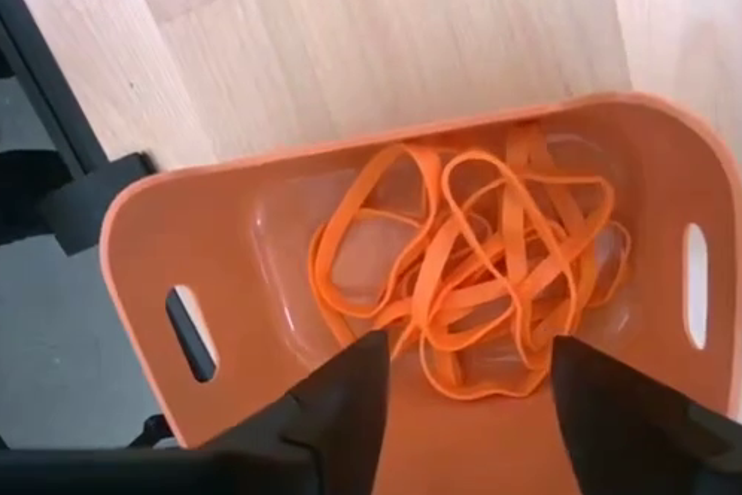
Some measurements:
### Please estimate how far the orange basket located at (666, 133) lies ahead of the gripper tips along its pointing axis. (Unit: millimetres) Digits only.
9

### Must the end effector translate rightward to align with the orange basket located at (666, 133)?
Yes.

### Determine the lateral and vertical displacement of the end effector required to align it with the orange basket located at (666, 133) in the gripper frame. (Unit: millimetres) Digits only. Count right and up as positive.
(39, 47)

